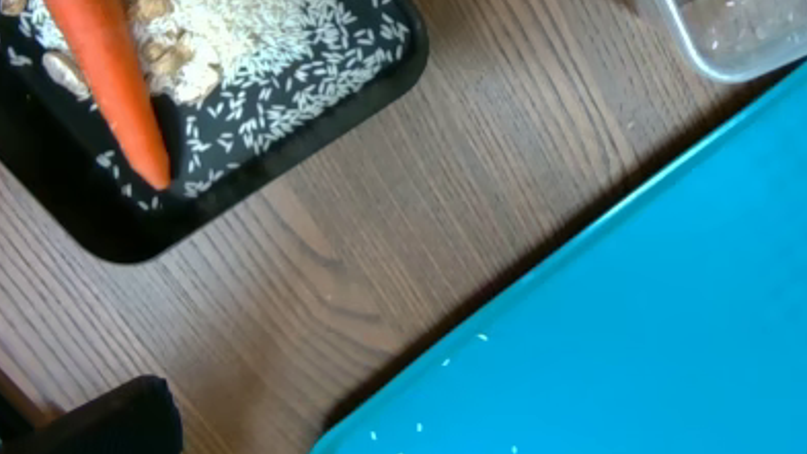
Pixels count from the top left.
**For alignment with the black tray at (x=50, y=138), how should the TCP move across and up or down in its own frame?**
Move 21.0 centimetres to the left and 4.8 centimetres down.

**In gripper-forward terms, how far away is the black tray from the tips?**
21.6 centimetres along the approach axis.

